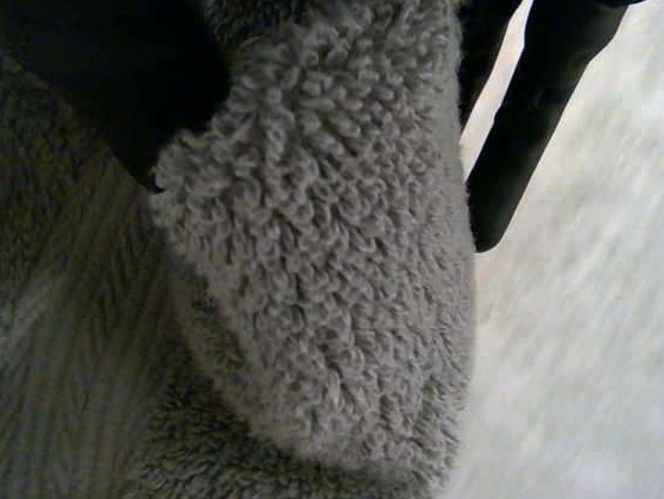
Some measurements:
**Between the point at column 479, row 321 and the point at column 491, row 381, how far is it?
A. 6 centimeters B. 12 centimeters**
A

**Between the point at column 569, row 429 and the point at column 586, row 459, how far is it?**
3 centimeters.

**Between the point at column 647, row 296 and the point at column 628, row 42, how far is it?
A. 32 centimeters B. 120 centimeters C. 232 centimeters D. 62 centimeters**
A

**What depth would a depth sensor at the camera report for the point at column 569, row 429?
A. 47 centimeters B. 204 centimeters C. 425 centimeters D. 97 centimeters**
A

**Depth reading at the point at column 542, row 411?
A. 464 centimeters B. 101 centimeters C. 216 centimeters D. 47 centimeters**
D

**How far does the camera sit from the point at column 586, row 459?
A. 46 centimeters B. 30 centimeters C. 70 centimeters D. 107 centimeters**
A

